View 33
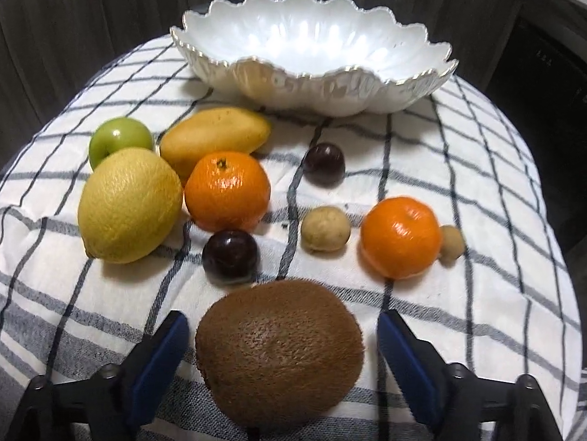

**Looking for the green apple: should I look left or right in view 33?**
left

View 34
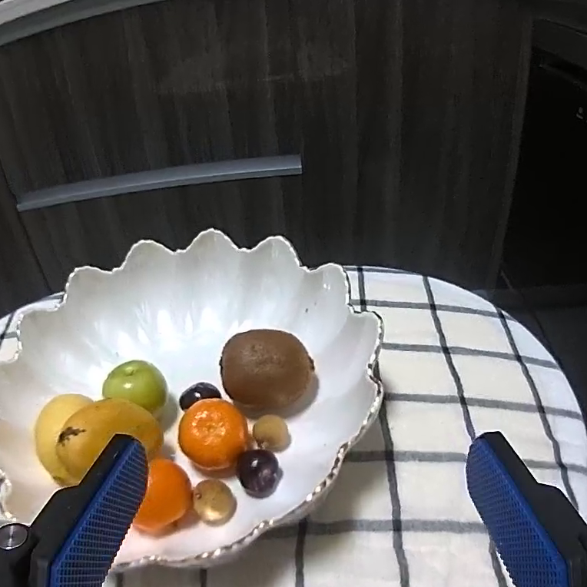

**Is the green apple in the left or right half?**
left

